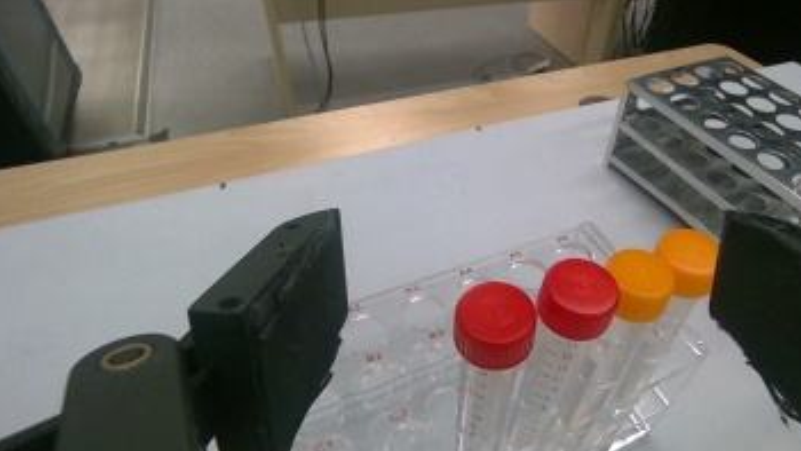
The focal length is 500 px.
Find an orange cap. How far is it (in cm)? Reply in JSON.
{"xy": [641, 271], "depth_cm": 14.5}
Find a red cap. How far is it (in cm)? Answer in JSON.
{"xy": [493, 310], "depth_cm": 12.5}
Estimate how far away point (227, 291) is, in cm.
6.5
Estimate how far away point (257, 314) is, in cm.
6.3
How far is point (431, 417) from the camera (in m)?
0.164
